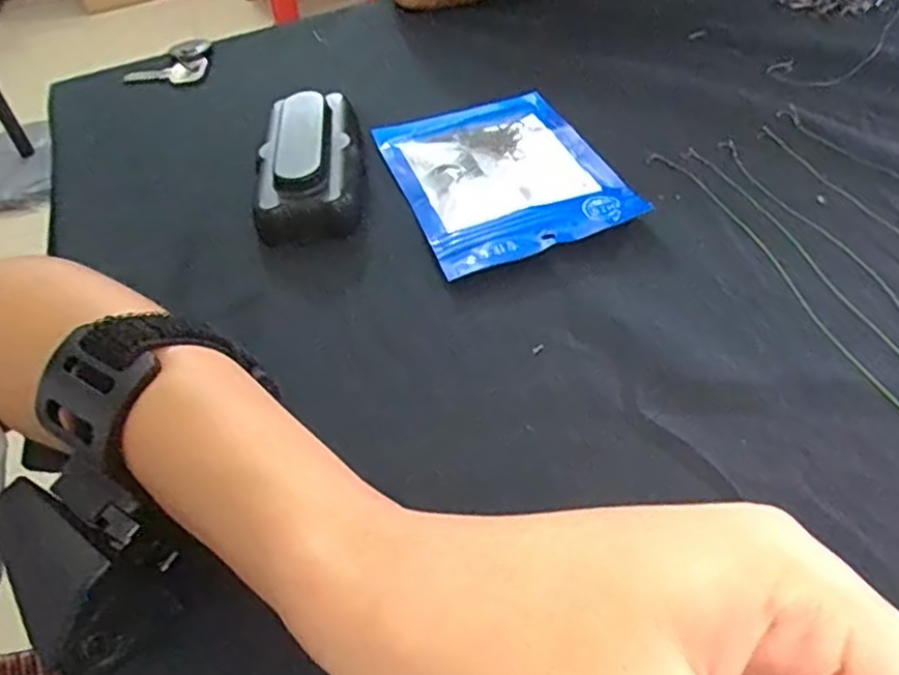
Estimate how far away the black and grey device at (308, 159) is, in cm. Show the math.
Endpoints: (308, 90), (308, 241)
True span ≈ 7.7 cm
Span in pixels = 241 - 90 = 151 px
Focal length ≈ 720 px
Depth = focal length * true span / span in pixels = 720 * 7.7 / 151 = 36.7 cm
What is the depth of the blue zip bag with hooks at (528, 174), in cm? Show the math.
Endpoints: (441, 269), (647, 201)
True span ≈ 10.9 cm
Span in pixels = sqrt((647 - 441)^2 + (269 - 201)^2) = 217 px
Depth = focal length * true span / span in pixels = 720 * 10.9 / 217 = 36.2 cm
